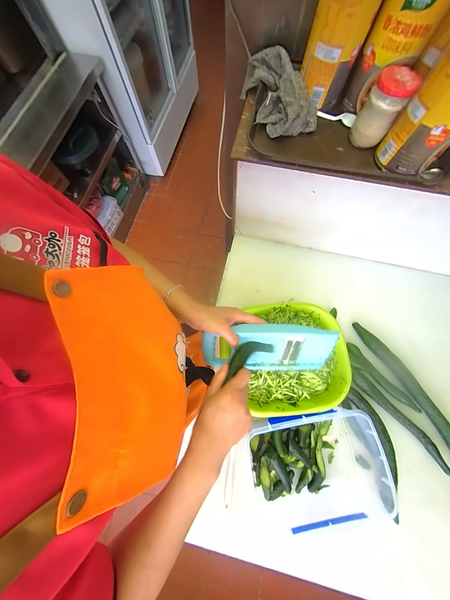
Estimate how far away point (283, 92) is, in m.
0.40
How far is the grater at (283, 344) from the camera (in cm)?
40.0
